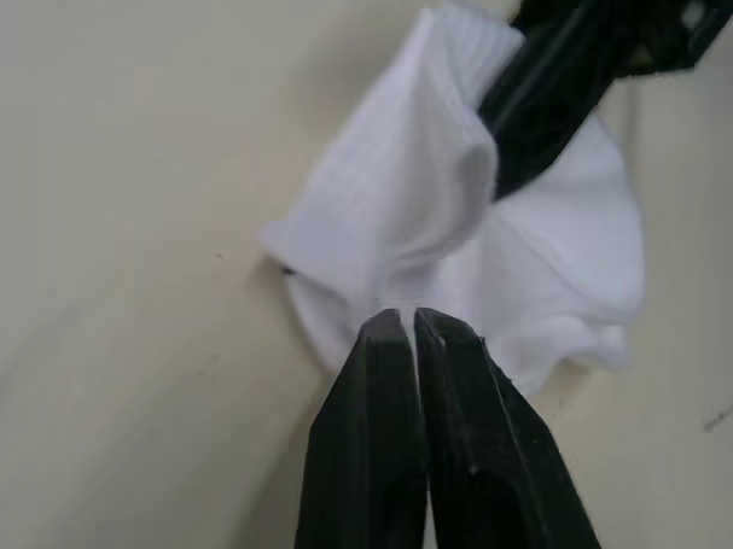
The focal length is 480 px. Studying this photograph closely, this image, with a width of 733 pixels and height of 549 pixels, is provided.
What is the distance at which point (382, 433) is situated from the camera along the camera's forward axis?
6.1 cm

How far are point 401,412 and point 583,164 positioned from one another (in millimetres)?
106

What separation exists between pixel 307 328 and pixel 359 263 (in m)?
0.023

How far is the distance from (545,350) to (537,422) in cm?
4.8

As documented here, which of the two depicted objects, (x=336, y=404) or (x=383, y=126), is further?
(x=383, y=126)

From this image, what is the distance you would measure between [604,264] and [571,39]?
2.34 inches

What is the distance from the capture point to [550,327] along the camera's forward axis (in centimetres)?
11.1

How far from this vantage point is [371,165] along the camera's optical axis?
116 millimetres

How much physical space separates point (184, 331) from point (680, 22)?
15.8 cm

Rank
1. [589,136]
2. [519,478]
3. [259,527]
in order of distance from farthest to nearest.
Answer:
[589,136], [259,527], [519,478]

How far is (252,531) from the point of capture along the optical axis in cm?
9.9

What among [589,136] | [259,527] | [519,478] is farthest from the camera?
[589,136]

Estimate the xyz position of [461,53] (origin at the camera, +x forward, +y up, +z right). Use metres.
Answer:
(0.119, 0.055, 0.024)

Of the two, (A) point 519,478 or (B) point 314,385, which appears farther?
(B) point 314,385

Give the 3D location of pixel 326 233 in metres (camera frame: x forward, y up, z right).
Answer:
(0.114, 0.010, -0.010)

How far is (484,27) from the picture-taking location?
0.392ft

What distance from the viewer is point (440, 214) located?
4.36 inches

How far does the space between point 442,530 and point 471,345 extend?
0.027 m

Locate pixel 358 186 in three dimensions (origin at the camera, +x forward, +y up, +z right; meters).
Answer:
(0.116, 0.021, -0.002)

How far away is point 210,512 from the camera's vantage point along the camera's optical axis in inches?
3.96

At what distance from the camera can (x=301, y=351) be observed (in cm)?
12.2

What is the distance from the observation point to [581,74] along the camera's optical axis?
0.126m

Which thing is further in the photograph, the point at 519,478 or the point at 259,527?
the point at 259,527
